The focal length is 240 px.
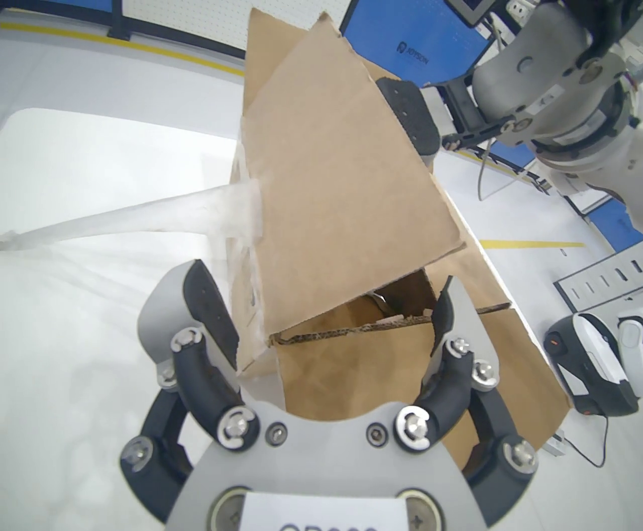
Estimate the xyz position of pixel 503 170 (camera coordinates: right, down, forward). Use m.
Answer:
(2.749, -1.500, 3.654)

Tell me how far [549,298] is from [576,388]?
2.991 ft

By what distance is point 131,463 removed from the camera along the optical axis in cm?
6.1

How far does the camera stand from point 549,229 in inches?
127.21

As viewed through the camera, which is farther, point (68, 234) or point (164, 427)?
point (68, 234)

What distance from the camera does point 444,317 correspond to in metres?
0.100

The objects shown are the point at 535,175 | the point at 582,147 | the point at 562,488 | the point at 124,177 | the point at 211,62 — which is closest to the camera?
the point at 582,147

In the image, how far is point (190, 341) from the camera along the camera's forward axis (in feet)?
0.249

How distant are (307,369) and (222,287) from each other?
8.53 inches

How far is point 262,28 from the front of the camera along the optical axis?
0.785 feet

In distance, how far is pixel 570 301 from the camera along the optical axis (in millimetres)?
2256

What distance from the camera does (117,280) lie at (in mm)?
260

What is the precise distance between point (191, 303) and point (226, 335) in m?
0.023

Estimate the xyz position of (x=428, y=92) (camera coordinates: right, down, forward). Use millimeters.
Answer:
(61, -105, 141)

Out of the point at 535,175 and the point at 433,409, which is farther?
the point at 535,175

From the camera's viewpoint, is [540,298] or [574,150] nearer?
[574,150]

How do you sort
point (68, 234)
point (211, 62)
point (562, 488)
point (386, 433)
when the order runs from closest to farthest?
point (386, 433) < point (68, 234) < point (562, 488) < point (211, 62)

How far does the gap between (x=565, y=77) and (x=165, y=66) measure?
213.7 centimetres

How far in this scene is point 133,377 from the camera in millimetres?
226

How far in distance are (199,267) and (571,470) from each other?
7.359 ft

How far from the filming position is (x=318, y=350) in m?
0.148

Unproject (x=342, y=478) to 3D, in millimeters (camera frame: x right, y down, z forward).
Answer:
(3, 47, 51)

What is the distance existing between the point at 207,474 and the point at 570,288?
333.1 cm
